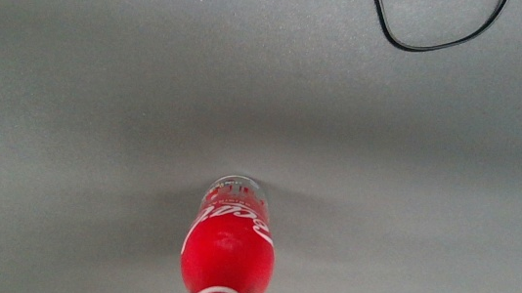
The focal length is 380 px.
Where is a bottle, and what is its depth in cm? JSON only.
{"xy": [226, 251], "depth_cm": 17.1}
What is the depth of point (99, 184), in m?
0.303
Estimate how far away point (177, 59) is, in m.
0.283
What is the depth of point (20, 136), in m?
0.294
